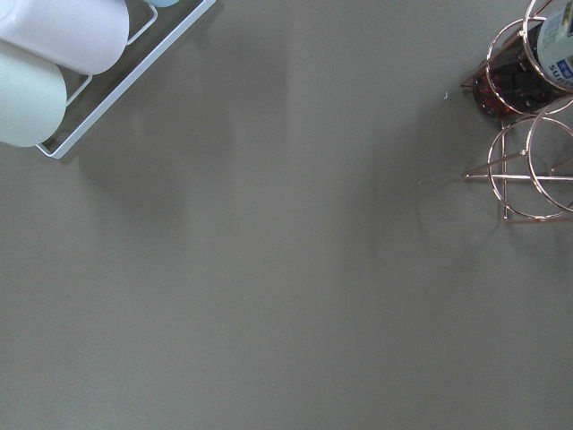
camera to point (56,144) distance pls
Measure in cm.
40.9 cm
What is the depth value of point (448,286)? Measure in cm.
40.6 cm
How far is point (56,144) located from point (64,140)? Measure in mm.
9 mm
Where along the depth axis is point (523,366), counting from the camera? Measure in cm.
40.3 cm
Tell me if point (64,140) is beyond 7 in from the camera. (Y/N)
Y
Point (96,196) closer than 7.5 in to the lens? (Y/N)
N
